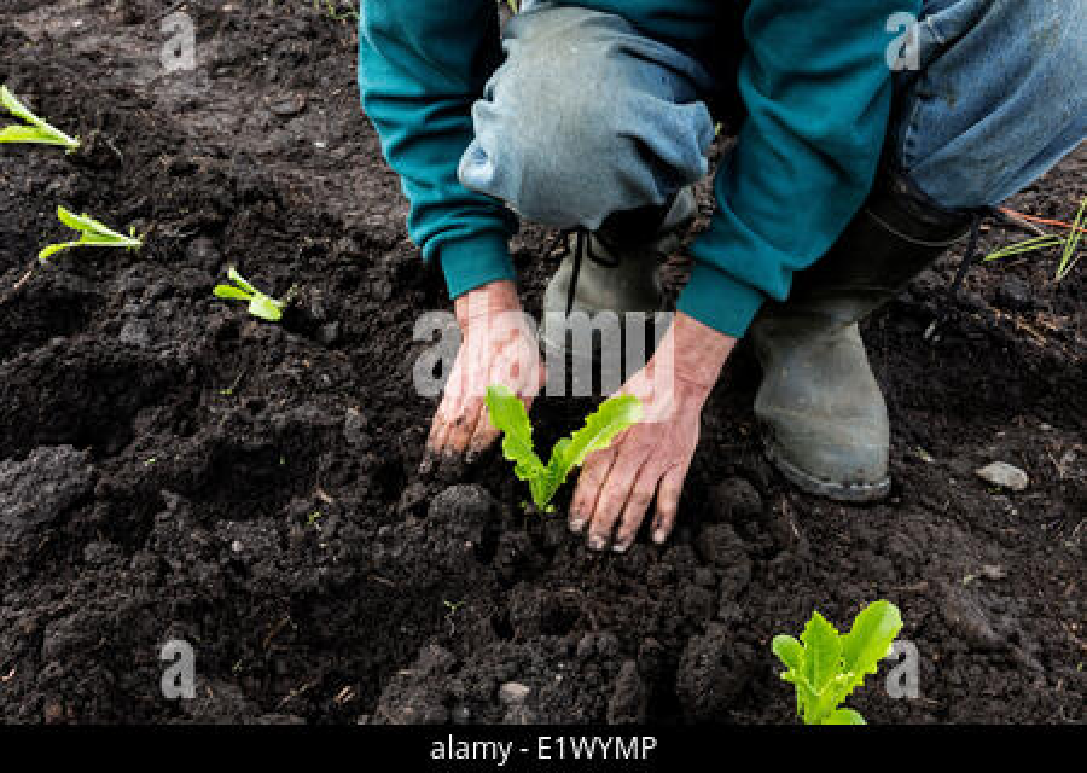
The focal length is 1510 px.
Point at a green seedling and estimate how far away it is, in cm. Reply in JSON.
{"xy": [564, 450], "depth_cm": 120.1}
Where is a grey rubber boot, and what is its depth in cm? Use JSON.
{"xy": [832, 346], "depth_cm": 137.9}
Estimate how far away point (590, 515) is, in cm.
124.0
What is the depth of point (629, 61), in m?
1.20
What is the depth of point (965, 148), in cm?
120.4
